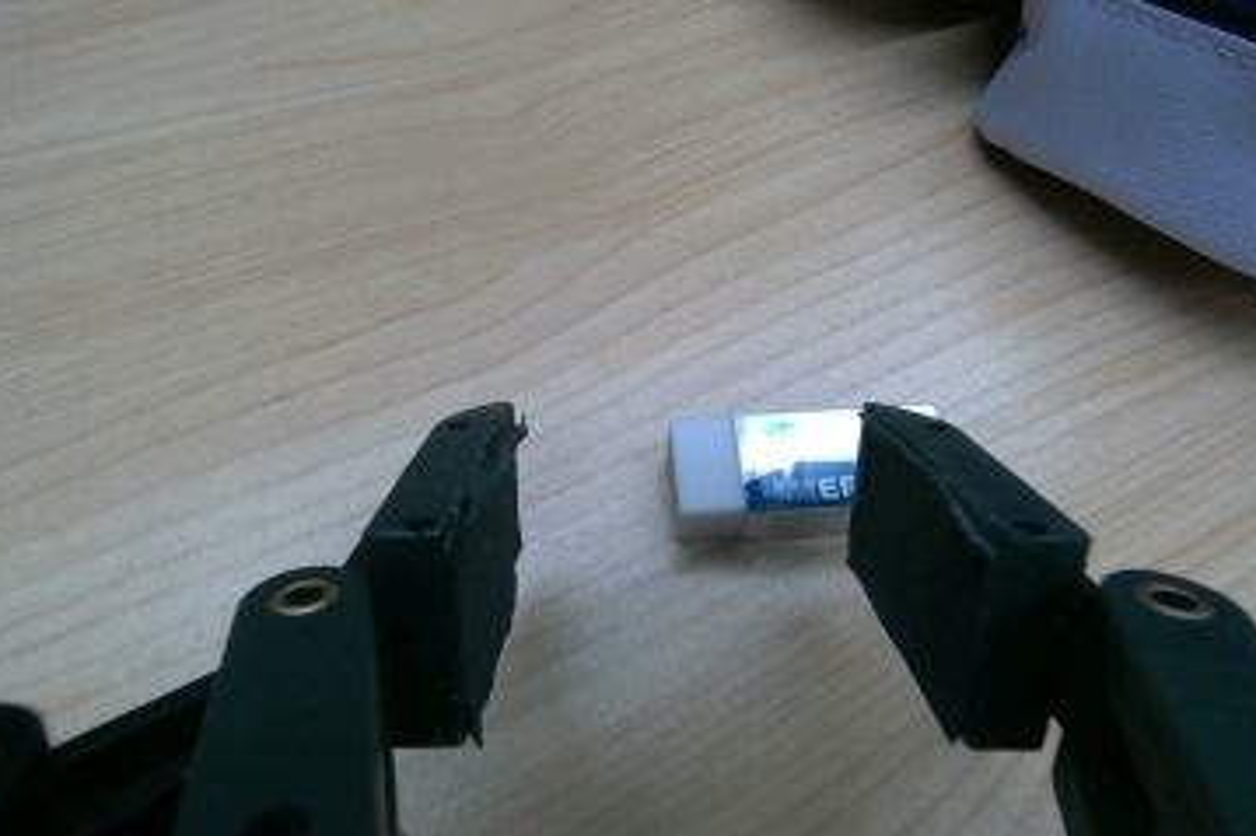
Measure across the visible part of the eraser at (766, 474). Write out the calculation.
Real size ≈ 1.9 cm
Endpoints: (763, 413), (769, 535)
Size in pixels = √((769 - 763)² + (535 - 413)²) = 122 px
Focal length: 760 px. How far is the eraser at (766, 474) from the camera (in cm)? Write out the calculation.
Distance from the camera = focal length · real size / size in pixels = 760 · 1.9 / 122 = 11.8 cm
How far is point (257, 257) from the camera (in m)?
0.158
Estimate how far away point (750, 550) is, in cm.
12.2
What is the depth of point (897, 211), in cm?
16.3
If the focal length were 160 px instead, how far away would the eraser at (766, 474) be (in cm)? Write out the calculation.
Distance from the camera = focal length · real size / size in pixels = 160 · 1.9 / 122 = 2.5 cm
